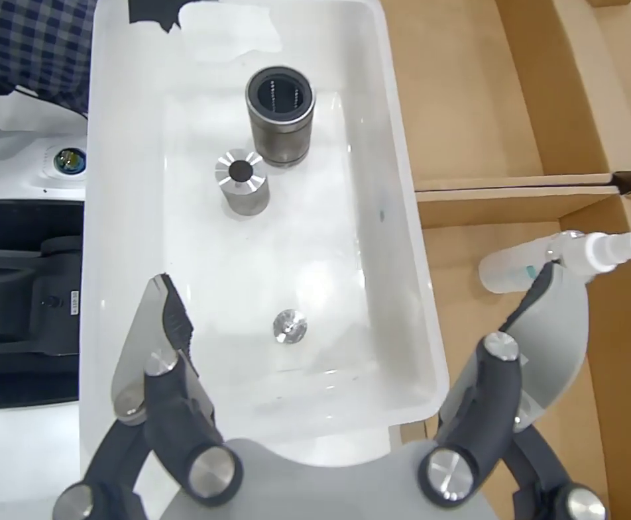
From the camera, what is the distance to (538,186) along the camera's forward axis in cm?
24.2

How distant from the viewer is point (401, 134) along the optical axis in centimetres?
20.3

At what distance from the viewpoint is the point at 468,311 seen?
11.16 inches

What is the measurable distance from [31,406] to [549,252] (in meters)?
0.665

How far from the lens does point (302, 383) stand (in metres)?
0.265

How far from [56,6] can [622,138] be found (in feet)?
2.211

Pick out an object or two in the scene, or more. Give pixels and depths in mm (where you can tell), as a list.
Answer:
- white spray bottle (514,267): 237 mm
- clear plastic tray (396,137)
- silver bushing (241,179): 239 mm
- dark cylindrical bearing (280,115): 227 mm

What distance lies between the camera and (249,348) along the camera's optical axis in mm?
268

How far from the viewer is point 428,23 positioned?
0.332 metres

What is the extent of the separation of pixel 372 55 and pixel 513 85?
0.214 m

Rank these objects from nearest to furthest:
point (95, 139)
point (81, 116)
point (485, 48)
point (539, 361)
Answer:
point (539, 361)
point (95, 139)
point (485, 48)
point (81, 116)

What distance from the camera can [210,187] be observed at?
28.8 cm

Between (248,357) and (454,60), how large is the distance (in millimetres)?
371

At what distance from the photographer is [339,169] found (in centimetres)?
29.8

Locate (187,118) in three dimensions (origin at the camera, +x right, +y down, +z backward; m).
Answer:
(-0.117, -0.129, -0.296)

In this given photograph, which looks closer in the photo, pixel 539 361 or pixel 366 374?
pixel 539 361

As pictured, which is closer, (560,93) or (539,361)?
(539,361)

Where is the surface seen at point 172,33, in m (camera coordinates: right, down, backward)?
(-0.106, -0.166, -0.232)
